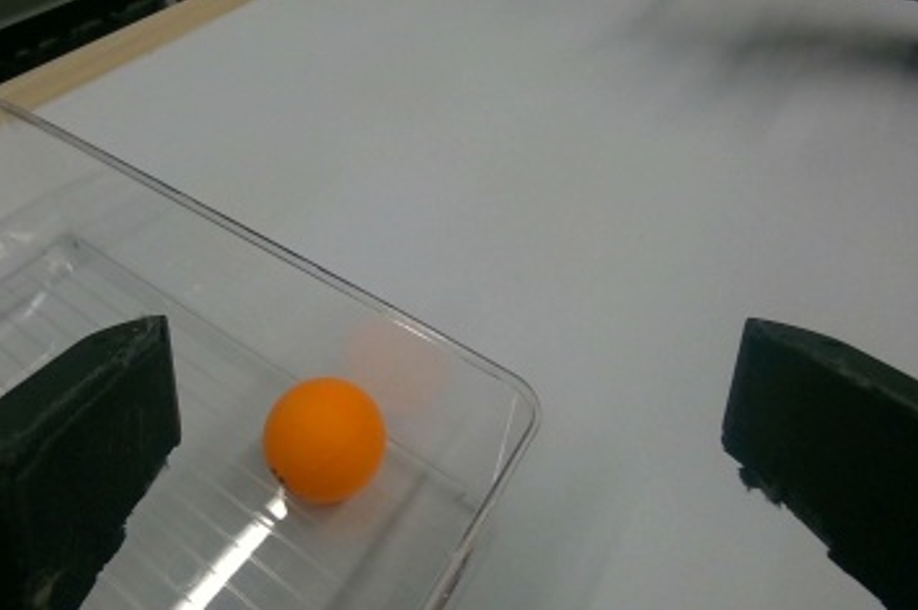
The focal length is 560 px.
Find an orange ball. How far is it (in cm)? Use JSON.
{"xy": [327, 427], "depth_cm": 17.2}
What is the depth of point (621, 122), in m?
0.35
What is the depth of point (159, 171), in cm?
32.1
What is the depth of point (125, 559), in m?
0.18
